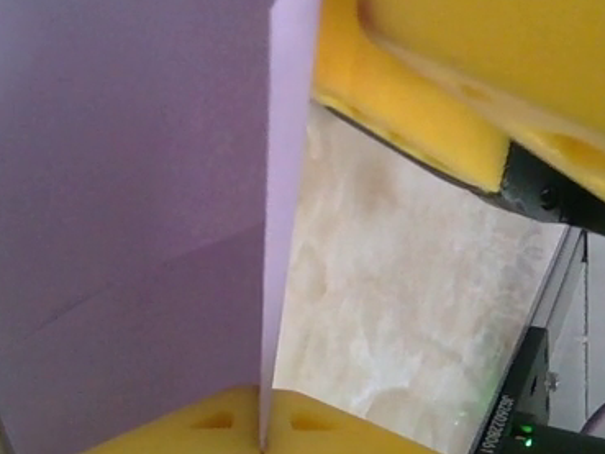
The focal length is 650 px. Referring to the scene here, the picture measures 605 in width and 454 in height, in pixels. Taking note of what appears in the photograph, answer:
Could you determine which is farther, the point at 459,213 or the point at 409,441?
the point at 459,213

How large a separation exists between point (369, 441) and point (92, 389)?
1.60 inches

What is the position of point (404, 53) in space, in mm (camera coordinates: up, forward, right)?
(19, 69, 11)

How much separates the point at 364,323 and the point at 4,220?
0.130 m

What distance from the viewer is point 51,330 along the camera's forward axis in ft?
0.285

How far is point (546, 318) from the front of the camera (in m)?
0.448

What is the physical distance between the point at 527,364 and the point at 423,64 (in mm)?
332

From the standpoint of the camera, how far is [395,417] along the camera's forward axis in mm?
220

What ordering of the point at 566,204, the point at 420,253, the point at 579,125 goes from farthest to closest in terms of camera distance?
the point at 420,253, the point at 566,204, the point at 579,125

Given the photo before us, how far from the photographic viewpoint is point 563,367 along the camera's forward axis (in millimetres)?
534

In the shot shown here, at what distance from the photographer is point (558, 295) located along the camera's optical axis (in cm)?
48.0

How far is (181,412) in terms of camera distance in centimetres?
8.3

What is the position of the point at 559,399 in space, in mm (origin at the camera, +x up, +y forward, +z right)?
(-135, 529, 201)

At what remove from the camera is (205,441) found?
75 mm

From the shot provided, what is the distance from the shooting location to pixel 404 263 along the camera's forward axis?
0.217m

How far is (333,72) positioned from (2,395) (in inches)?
2.50

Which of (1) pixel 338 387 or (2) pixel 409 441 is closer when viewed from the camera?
(2) pixel 409 441

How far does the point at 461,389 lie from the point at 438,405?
30 mm

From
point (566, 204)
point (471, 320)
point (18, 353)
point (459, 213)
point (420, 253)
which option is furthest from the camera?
point (471, 320)

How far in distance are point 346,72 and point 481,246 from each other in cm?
22.4

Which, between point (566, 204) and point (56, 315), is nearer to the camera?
point (56, 315)

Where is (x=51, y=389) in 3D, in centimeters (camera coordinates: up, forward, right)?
(-2.3, 9.0, -3.5)

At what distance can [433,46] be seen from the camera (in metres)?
0.066
